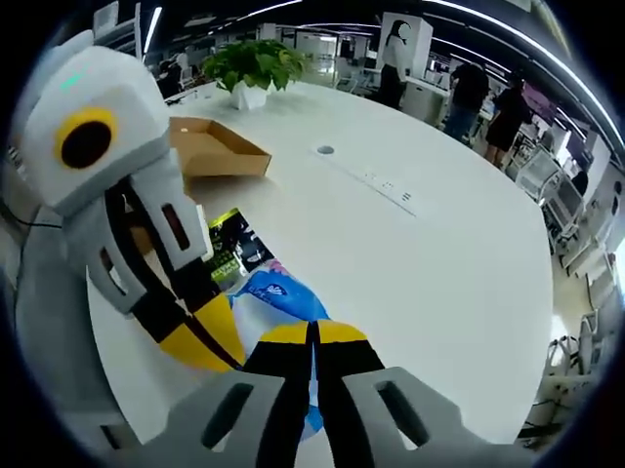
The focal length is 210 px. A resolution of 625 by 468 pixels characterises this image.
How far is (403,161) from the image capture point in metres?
0.452

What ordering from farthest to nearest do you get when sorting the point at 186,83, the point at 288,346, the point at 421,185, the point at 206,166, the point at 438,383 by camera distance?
the point at 186,83, the point at 421,185, the point at 206,166, the point at 438,383, the point at 288,346

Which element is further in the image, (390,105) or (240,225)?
(390,105)

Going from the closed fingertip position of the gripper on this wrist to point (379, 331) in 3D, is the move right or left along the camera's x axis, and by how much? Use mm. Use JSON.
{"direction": "right", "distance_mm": 66}

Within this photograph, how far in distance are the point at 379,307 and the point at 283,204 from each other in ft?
0.705

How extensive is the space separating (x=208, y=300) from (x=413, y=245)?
289 mm

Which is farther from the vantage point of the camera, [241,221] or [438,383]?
[241,221]

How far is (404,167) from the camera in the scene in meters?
0.434

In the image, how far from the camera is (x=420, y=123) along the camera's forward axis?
0.691 meters

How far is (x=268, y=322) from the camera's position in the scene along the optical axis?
0.414 feet

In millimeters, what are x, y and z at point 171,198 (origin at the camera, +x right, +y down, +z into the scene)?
(-75, -17, 90)

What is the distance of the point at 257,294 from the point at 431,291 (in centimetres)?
23.2

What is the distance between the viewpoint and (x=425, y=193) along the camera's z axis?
0.376 meters

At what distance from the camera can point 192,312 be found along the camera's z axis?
0.086 metres

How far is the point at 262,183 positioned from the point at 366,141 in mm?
314

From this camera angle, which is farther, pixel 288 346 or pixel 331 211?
pixel 331 211

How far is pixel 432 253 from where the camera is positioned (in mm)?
282

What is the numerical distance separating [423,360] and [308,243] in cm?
22.0

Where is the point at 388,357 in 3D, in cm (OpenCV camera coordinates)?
(8.5, 14.3, 18.8)

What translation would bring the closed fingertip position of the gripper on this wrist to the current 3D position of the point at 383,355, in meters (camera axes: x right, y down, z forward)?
(0.068, 0.085, 0.062)

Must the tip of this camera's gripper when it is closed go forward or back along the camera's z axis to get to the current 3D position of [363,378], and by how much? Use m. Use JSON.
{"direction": "back", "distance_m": 0.075}

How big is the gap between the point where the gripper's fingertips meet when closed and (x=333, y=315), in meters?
0.104

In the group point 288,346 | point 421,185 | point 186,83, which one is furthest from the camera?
point 186,83

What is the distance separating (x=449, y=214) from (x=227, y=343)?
0.416m

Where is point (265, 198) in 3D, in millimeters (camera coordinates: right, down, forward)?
(-80, -55, 340)

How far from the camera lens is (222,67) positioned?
0.489m

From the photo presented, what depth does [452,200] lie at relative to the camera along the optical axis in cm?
37.1
